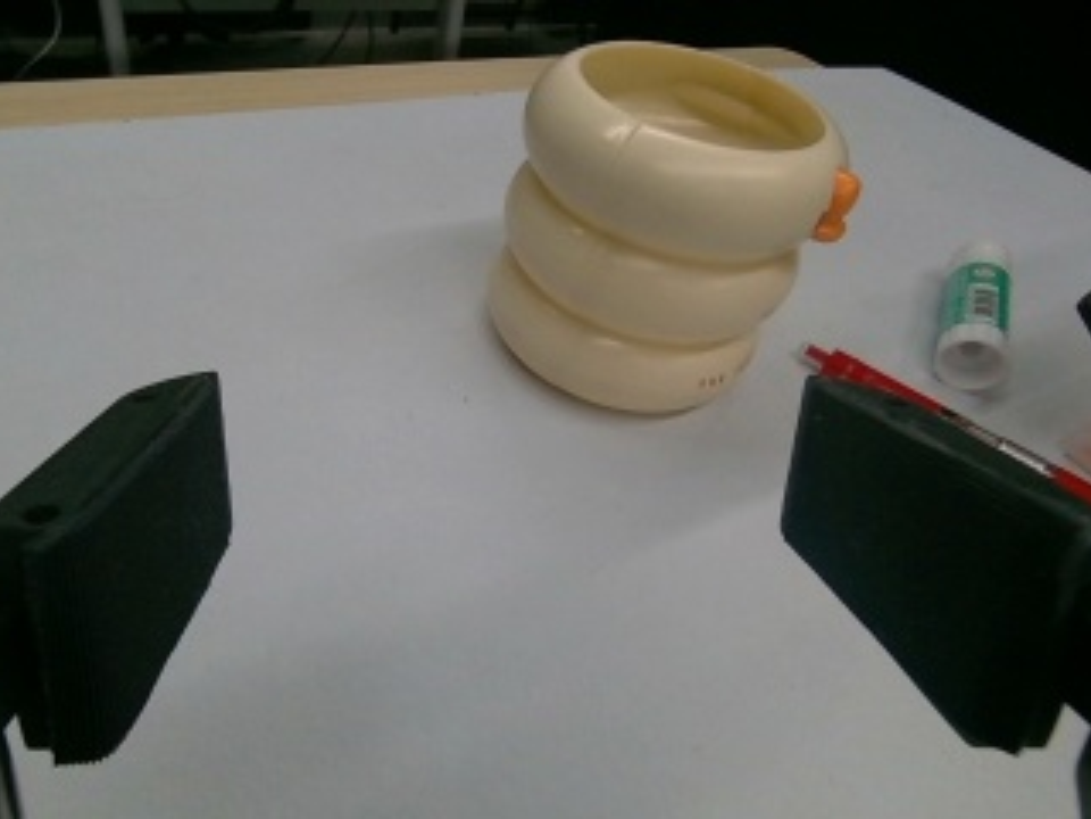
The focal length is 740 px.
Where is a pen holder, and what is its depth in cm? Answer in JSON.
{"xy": [683, 179], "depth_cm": 20.2}
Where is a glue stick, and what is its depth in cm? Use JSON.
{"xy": [969, 360], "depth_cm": 29.9}
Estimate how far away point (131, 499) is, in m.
0.075
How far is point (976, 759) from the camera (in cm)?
19.3
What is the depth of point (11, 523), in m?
0.066
